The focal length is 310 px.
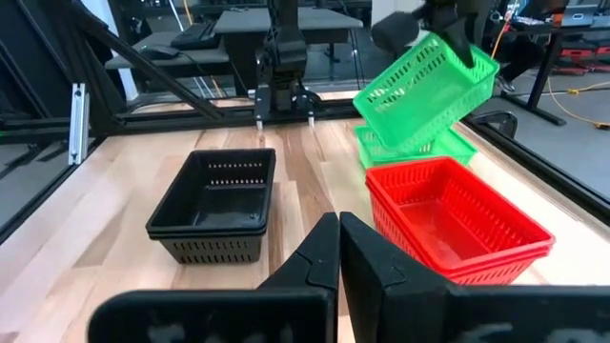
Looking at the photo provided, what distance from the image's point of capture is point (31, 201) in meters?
0.426

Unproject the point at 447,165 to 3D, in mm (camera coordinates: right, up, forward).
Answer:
(166, 7, 370)

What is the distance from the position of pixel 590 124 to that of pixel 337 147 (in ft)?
10.126

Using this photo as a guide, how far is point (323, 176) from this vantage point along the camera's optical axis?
47.2 centimetres

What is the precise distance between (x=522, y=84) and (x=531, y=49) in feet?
1.852

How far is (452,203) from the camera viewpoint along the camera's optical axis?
371 millimetres

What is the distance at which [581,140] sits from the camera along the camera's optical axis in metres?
2.339

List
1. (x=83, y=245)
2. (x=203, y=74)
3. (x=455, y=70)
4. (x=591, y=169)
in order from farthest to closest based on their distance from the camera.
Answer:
(x=591, y=169), (x=203, y=74), (x=455, y=70), (x=83, y=245)

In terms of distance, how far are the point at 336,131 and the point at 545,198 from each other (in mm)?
352

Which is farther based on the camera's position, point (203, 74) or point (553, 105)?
point (553, 105)

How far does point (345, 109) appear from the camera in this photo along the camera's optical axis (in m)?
0.673

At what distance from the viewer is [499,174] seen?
0.463 meters

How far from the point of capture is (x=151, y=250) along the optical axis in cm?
34.8

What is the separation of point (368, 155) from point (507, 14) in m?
2.377

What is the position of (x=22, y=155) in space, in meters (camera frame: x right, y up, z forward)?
(-2.153, 0.114, 2.284)

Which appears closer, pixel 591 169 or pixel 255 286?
pixel 255 286

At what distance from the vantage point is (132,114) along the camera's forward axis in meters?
0.651

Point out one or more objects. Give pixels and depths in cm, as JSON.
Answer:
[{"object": "green basket", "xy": [426, 90], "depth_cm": 42.0}]
